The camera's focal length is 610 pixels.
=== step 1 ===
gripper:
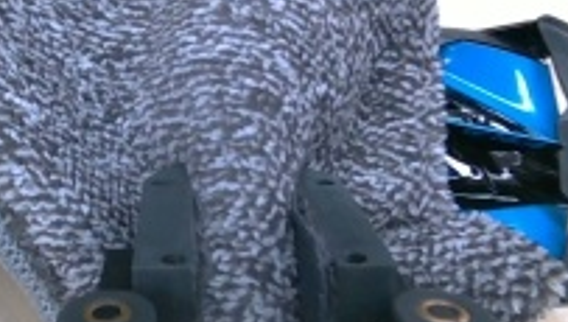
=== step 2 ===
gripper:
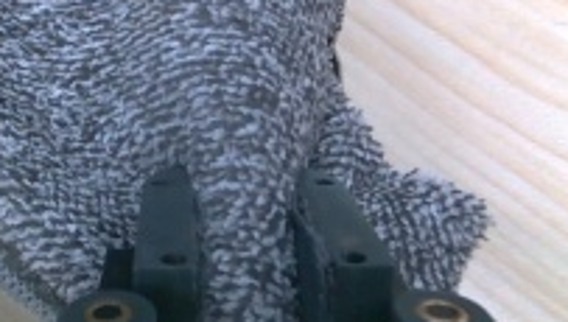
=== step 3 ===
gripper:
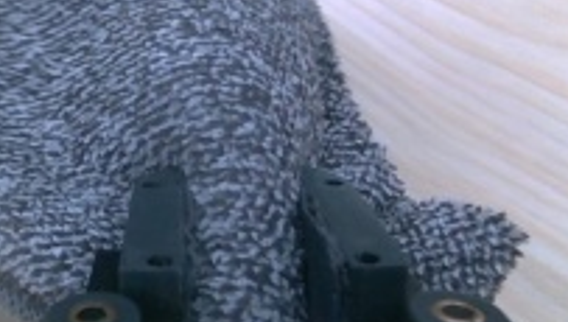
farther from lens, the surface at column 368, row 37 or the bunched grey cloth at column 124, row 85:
surface at column 368, row 37
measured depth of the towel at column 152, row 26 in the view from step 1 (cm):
10.8
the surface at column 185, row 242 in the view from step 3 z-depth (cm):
7.6
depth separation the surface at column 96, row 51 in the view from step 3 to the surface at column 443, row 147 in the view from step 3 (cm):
8.3
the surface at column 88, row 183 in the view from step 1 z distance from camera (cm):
9.0
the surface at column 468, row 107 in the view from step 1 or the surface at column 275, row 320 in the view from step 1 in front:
surface at column 275, row 320 in the view from step 1
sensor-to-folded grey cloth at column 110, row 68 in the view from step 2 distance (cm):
10.3
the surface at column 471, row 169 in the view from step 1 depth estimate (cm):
14.0
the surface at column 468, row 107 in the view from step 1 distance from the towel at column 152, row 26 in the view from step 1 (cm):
7.5
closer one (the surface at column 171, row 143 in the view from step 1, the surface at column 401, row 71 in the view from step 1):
surface at column 171, row 143 in the view from step 1
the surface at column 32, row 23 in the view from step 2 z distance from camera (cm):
10.2
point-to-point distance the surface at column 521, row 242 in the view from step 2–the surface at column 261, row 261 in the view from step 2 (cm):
10.6
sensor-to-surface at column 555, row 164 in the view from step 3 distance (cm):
18.6
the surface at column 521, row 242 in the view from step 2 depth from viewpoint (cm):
16.9
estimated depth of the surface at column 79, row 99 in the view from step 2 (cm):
9.9
